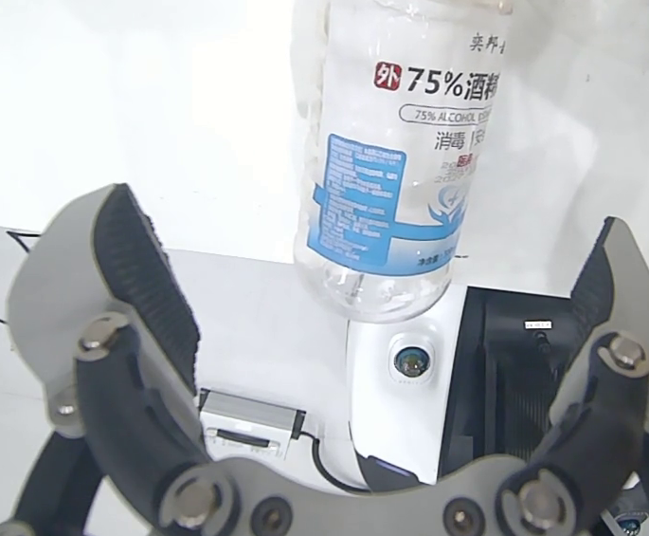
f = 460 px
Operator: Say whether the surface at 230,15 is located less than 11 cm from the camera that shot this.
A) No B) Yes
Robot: A
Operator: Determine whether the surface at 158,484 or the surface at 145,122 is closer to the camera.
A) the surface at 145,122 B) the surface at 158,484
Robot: B
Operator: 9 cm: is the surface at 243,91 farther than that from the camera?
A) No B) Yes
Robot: B
